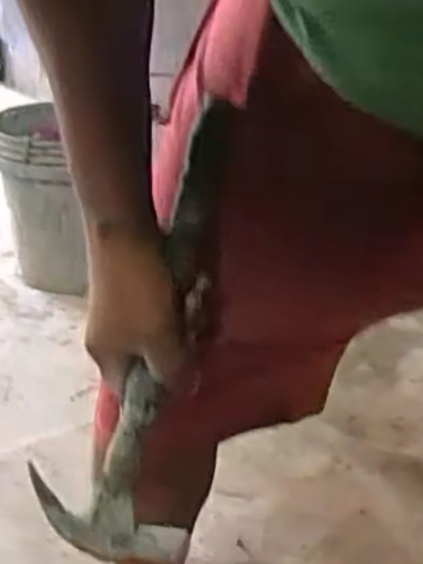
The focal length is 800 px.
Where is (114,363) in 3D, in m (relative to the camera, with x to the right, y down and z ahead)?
(-0.071, 0.060, 0.581)

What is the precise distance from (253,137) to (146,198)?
98 mm

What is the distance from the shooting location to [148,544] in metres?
0.588

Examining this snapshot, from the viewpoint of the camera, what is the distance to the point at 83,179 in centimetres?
53.9

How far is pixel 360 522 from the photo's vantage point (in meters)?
1.140

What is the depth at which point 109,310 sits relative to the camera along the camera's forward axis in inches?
22.23

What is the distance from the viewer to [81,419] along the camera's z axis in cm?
143.2

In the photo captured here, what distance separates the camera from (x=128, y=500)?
1.880ft

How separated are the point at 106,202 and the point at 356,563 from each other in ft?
2.424

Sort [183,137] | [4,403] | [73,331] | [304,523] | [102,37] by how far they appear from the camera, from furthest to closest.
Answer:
[73,331], [4,403], [304,523], [183,137], [102,37]

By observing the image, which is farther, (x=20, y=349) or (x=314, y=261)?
(x=20, y=349)

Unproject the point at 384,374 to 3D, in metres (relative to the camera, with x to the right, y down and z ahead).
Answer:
(0.329, 0.176, 1.510)

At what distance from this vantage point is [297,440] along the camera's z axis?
1.330 meters

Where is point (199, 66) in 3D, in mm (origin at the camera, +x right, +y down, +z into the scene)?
(-9, -158, 624)

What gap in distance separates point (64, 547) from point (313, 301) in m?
0.674

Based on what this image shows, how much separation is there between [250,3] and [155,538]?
39.5 centimetres

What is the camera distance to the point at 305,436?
134.2 centimetres

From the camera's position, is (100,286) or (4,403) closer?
(100,286)

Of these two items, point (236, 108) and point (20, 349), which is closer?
point (236, 108)

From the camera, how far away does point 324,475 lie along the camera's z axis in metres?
1.260

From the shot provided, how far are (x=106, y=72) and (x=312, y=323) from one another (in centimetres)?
24.6

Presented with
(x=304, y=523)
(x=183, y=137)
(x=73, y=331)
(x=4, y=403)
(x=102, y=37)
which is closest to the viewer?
(x=102, y=37)

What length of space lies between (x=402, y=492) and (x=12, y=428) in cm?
68.7
